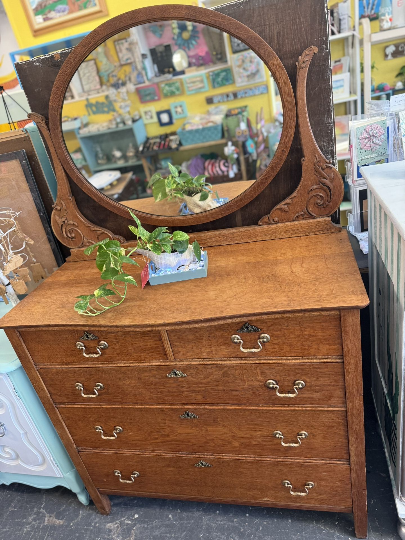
- how long the bottom drawer at (223, 480) is?
A) 178 centimetres
B) 709 centimetres
C) 89 centimetres
D) 356 centimetres
- C)
- How much distance separates the camera from the blue tray at (178, 274)?
A) 262 centimetres
B) 181 centimetres
C) 548 centimetres
D) 379 centimetres
- B)
- how long the blue tray at (178, 274) in real life
A) 4 centimetres
B) 9 centimetres
C) 18 centimetres
- C)
- Looking at the greeting card with bow at (371, 142), how wide is it?
A) 8 centimetres
B) 15 centimetres
- B)
